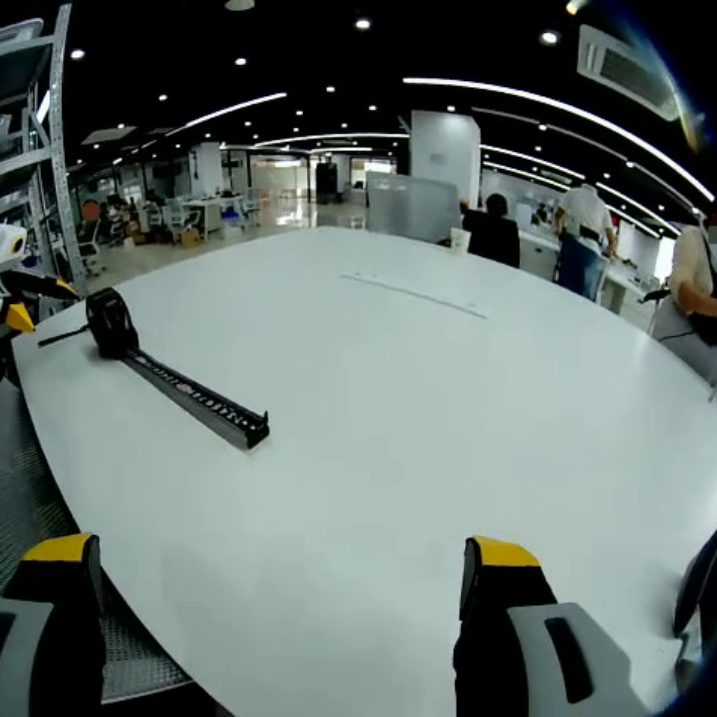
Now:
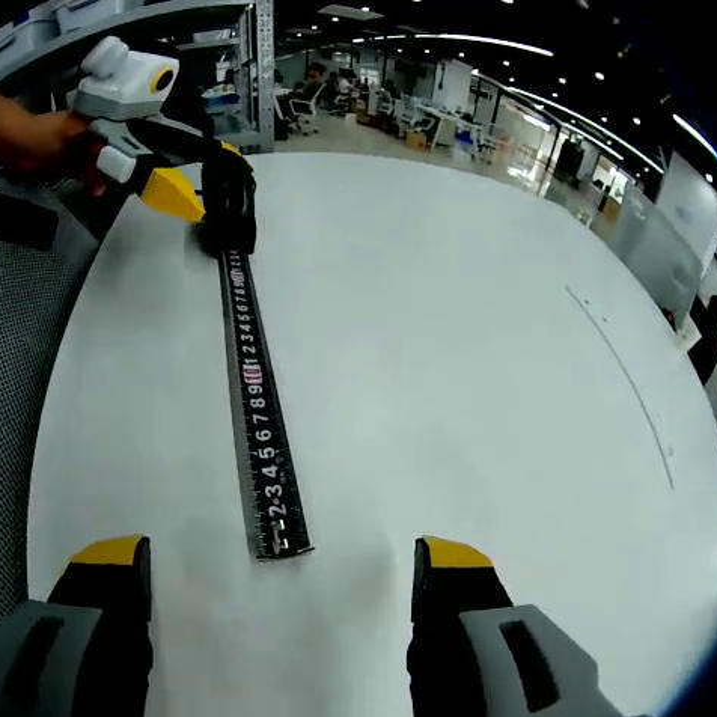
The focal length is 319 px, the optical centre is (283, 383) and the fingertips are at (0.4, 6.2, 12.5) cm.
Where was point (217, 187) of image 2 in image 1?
[98, 318]
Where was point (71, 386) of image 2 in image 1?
[71, 472]
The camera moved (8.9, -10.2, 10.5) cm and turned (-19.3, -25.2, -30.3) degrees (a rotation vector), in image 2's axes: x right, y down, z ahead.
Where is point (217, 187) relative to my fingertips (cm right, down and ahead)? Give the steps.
Match in image 1: (98, 318)
Lens distortion: too large to triangulate
Depth ≈ 23.9 cm
Right of the camera ≈ -5.8 cm
Down from the camera ≈ -17.3 cm
Offset = (right, down, depth) - fingertips = (-5.8, -17.3, 23.9) - (0.4, 6.2, 12.5) = (-6.2, -23.5, 11.4) cm
Between the fingers? no
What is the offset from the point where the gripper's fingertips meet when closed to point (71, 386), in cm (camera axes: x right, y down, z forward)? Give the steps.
Match in image 1: (71, 472)
Lens distortion: significant, but it mostly cancels in the depth
Without the rotation = (71, 472) rotated by (19.3, 25.2, 30.3) degrees = (243, 293)
Shift in x = 243 - 71 = 172 px
Pixels from centre = 243 - 283 = -40 px
Depth = (focal length · move right - pixels from centre · move ahead) / shift = (319 · 8.9 - (-40) · 10.5) / 172 = (2839.1 - (-420)) / 172 = 3259.1 / 172 = 18.9 cm
Right of the camera ≈ -14.9 cm
Down from the camera ≈ 0.2 cm
Offset = (right, down, depth) - fingertips = (-14.9, 0.2, 18.9) - (0.4, 6.2, 12.5) = (-15.3, -6.0, 6.4) cm
Between the fingers? no
